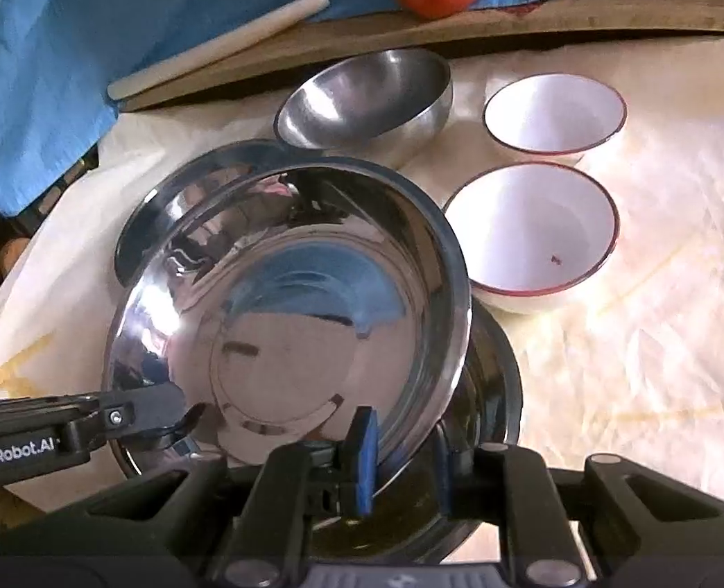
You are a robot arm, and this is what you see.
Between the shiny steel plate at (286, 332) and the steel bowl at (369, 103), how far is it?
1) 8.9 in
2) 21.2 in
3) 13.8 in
1
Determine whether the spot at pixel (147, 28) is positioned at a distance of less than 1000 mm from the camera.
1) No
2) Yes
2
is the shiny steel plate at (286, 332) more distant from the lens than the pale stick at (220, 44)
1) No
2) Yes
1
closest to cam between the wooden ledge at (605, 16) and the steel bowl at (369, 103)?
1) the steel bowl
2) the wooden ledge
2
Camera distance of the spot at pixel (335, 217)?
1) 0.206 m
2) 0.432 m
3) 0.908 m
1
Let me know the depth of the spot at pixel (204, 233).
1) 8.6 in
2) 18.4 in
1
